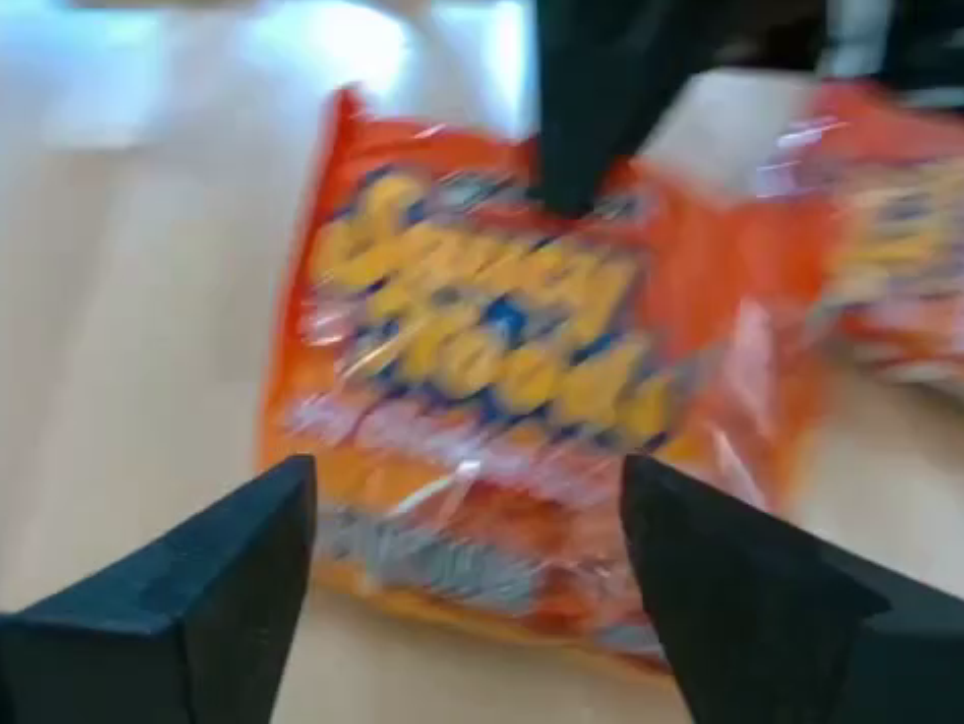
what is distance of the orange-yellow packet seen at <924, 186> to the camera roughly 9.0 inches
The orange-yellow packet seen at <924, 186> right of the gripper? yes
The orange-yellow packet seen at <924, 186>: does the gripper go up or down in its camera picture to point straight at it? up
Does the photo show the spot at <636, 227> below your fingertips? no
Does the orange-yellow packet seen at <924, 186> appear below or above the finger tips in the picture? above
